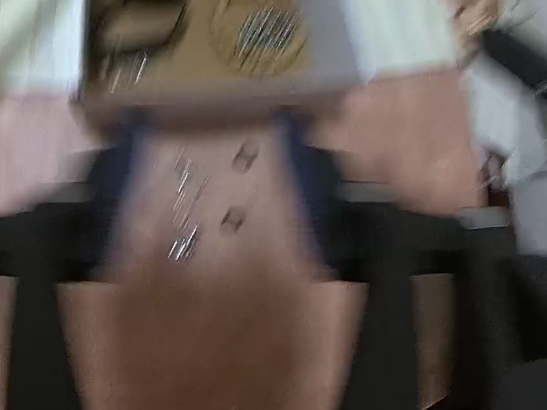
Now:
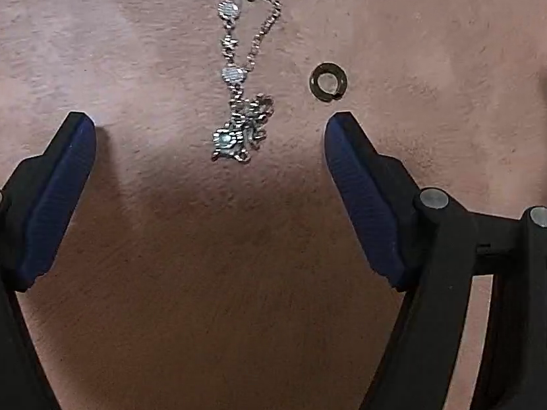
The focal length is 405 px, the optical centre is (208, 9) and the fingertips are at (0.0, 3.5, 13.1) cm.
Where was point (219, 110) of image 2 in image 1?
[171, 237]
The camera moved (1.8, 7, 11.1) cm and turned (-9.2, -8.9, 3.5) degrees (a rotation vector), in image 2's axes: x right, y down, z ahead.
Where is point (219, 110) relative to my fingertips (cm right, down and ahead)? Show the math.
In image 1: (171, 237)
Lens distortion: too large to triangulate
Depth by eye ~ 13.2 cm
Right of the camera = (x - centre x) * depth / focal length = (219 - 208) * 13.2 / 405 = 0.4 cm
Down from the camera = (y - centre y) * depth / focal length = (110 - 9) * 13.2 / 405 = 3.3 cm
From the fingertips = (right, down, depth) - fingertips = (0.4, 3.3, 13.2) - (0.0, 3.5, 13.1) = (0.4, -0.2, 0.1) cm
Would closing now pinch that exact spot? yes
